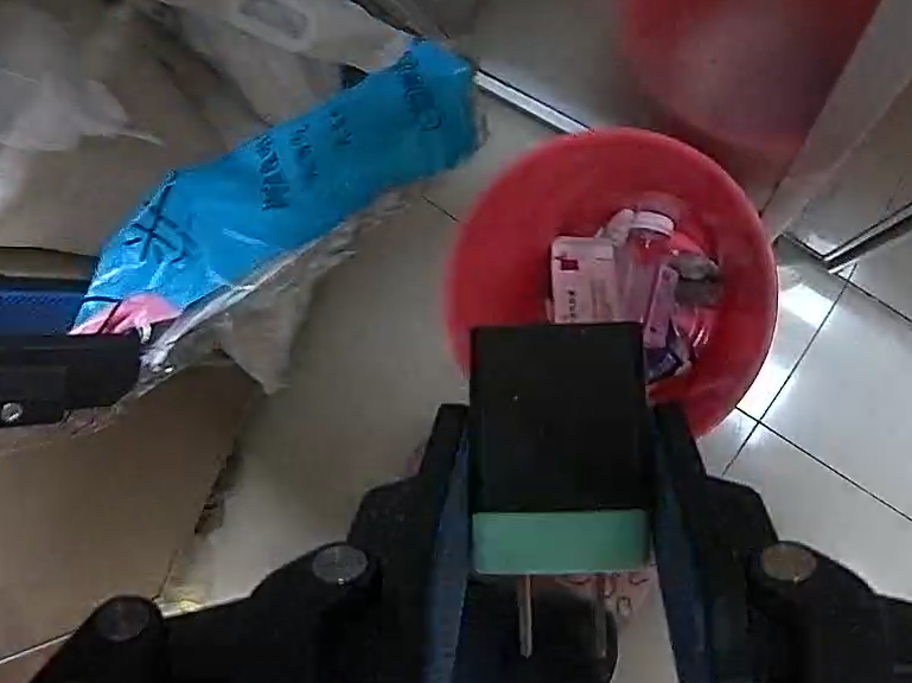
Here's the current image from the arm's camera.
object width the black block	3 cm.
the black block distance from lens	10 cm.
